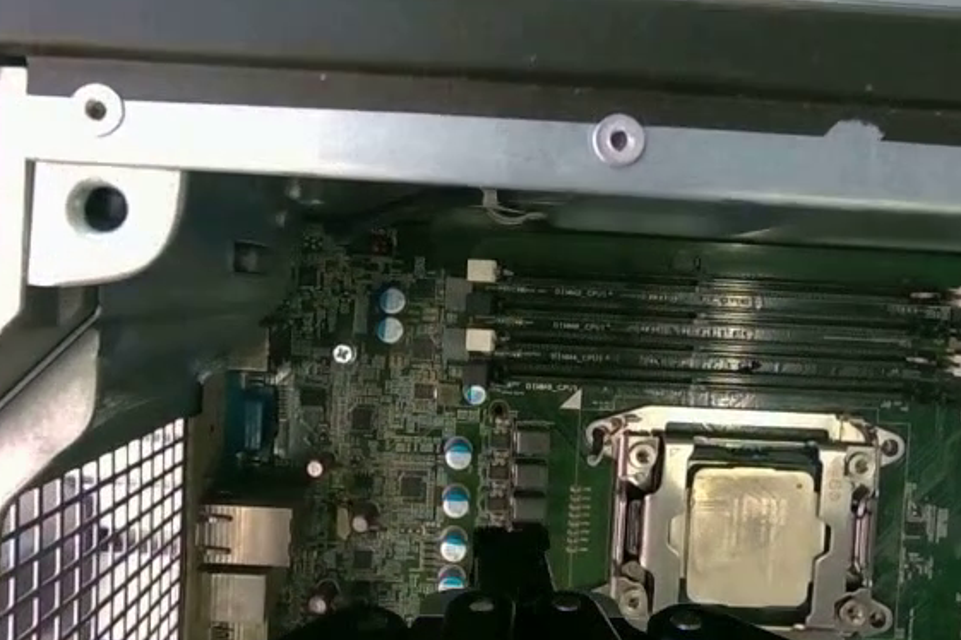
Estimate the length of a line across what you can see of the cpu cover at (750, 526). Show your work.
Real size: about 8.2 cm
Opposite edges: (611, 517), (871, 534)
Apparent size = sqrt((871 - 611)^2 + (534 - 517)^2) = 261 px
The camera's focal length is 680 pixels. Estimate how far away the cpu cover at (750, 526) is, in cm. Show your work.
Depth = focal length * real size / apparent size = 680 * 8.2 / 261 = 21.4 cm
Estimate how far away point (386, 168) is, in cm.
6.5
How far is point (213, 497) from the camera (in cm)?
19.0
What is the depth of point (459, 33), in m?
0.06
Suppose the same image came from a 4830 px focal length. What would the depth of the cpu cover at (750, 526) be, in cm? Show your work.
Depth = focal length * real size / apparent size = 4830 * 8.2 / 261 = 151.7 cm
